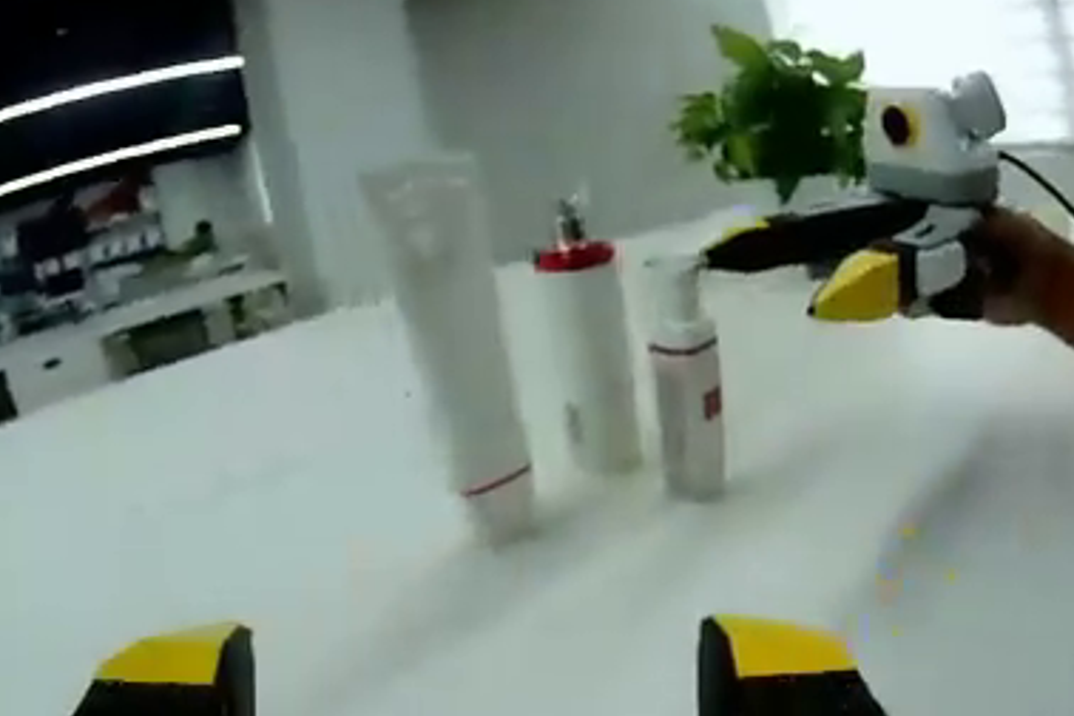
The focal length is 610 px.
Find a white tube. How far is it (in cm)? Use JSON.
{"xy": [427, 205], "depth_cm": 25.6}
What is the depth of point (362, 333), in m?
0.846
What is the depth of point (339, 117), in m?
2.706
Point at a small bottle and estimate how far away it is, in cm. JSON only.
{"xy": [686, 359], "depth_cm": 26.9}
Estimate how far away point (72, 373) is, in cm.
189.4
